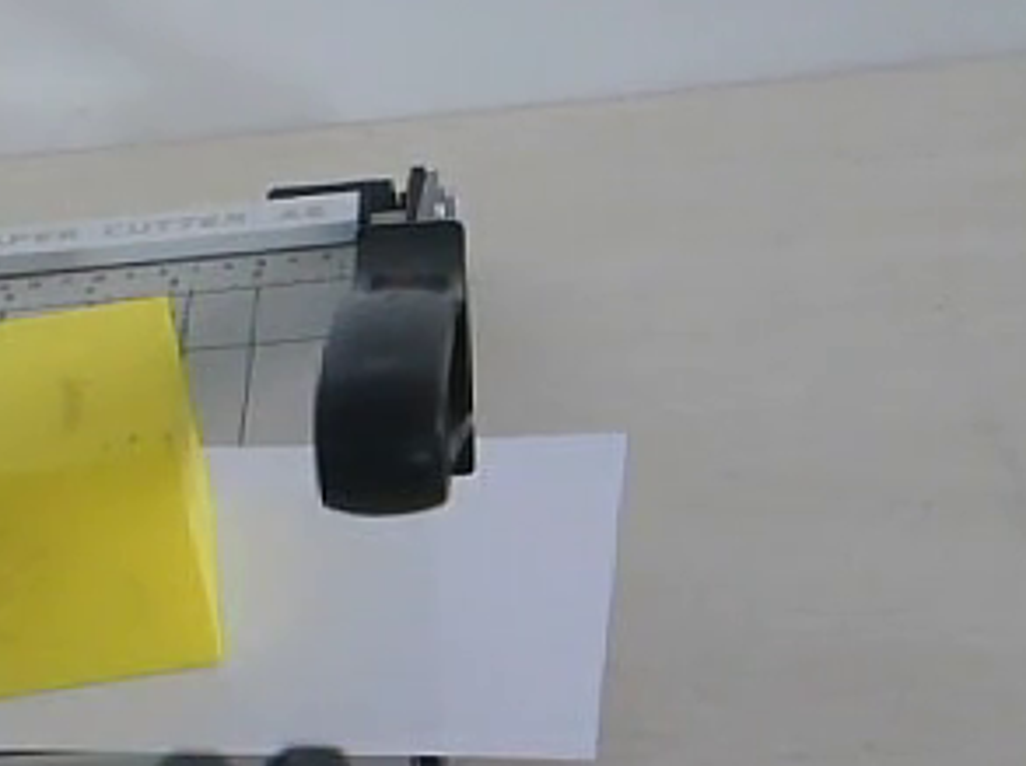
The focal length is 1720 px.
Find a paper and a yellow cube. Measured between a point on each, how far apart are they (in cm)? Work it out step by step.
Paper: pixel (449, 627), depth ≈ 37.5 cm
Yellow cube: pixel (43, 466), depth ≈ 34.4 cm
Offset across the image ≈ 9.2 cm
Depth offset = 37.5 - 34.4 = 3.1 cm
Total distance = √(offset across the image² + depth offset²) = √(9.2² + 3.1²) = 9.7 cm
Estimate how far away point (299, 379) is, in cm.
46.2
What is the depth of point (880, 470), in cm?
45.3
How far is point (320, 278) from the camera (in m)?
0.502
